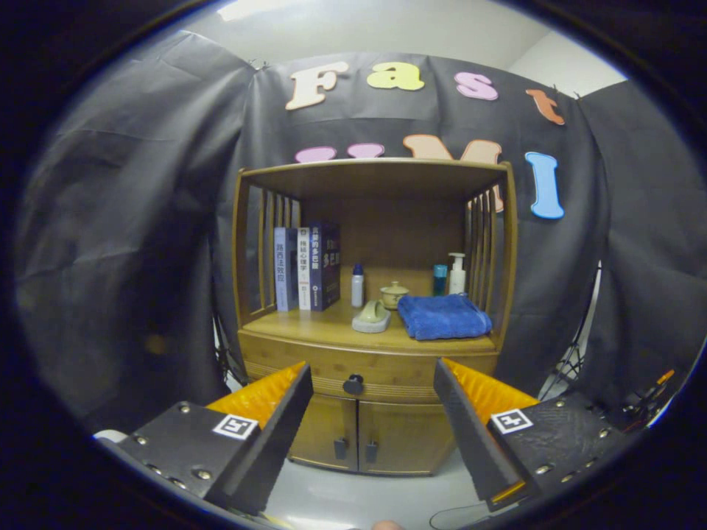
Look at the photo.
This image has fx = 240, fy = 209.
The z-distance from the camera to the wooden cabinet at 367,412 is 42.2 cm.
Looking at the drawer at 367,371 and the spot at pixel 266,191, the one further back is the spot at pixel 266,191.
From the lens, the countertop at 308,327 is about 51.1 cm away.
